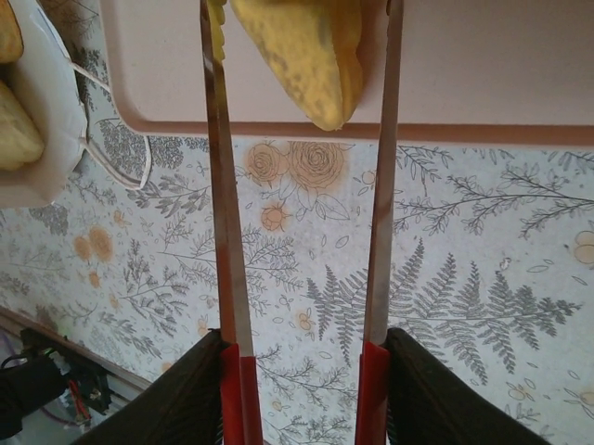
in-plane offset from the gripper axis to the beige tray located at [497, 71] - 9 cm right and 6 cm up
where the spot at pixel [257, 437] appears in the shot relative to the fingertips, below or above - below
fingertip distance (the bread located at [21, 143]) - 41 cm
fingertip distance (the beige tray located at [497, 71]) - 16 cm
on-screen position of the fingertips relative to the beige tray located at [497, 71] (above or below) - below
